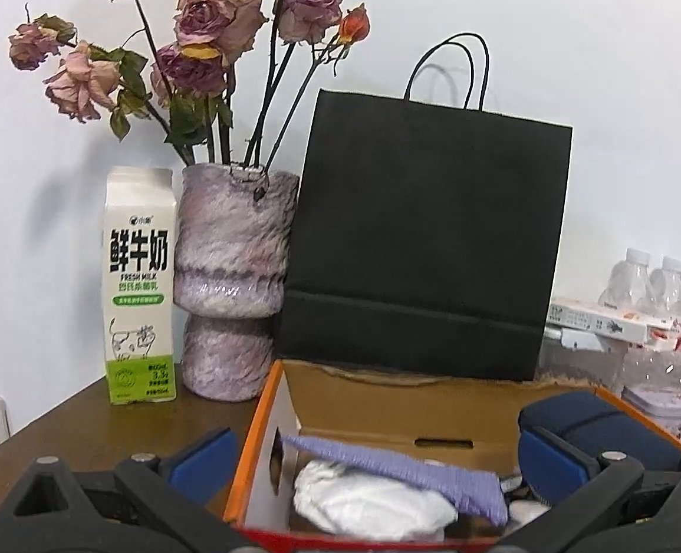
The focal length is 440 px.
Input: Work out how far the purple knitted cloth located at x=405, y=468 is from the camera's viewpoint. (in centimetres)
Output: 24.0 cm
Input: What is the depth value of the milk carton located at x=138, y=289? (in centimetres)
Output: 38.9 cm
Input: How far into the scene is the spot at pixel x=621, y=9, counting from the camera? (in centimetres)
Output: 44.1 cm
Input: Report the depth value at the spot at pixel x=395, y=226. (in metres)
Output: 0.404 m
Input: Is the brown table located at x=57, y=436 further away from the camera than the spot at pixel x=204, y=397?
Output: no
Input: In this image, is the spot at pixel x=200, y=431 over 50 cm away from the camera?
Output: no
